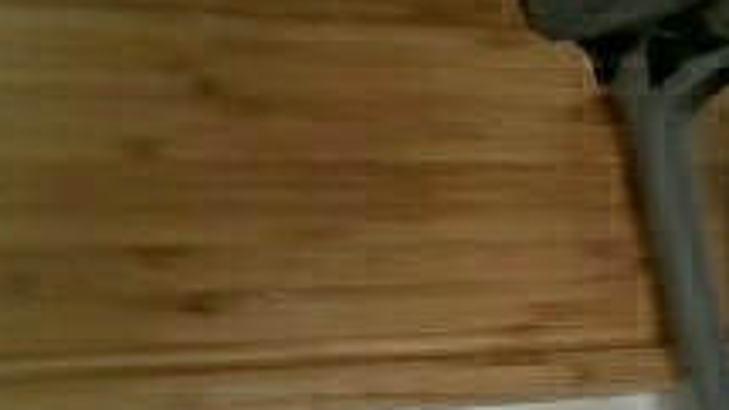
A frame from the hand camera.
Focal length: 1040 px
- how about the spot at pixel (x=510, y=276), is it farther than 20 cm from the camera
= yes
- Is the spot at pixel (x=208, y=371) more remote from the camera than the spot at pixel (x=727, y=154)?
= no
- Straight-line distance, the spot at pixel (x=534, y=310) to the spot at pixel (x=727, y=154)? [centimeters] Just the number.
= 10.4
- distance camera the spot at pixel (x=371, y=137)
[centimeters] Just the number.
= 35.7
